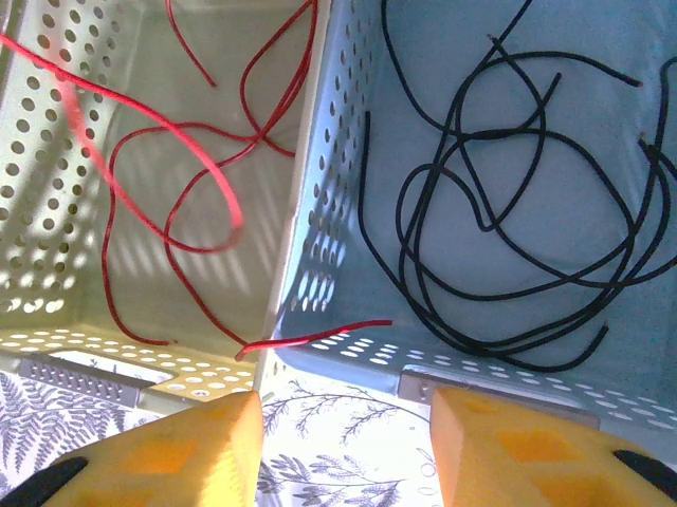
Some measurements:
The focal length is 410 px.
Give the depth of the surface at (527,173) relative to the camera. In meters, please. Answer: 0.253
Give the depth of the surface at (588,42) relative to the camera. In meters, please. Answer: 0.255
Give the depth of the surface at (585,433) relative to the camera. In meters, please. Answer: 0.068
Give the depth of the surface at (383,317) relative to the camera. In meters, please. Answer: 0.264
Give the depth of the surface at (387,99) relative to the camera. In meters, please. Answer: 0.280
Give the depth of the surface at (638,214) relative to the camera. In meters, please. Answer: 0.220
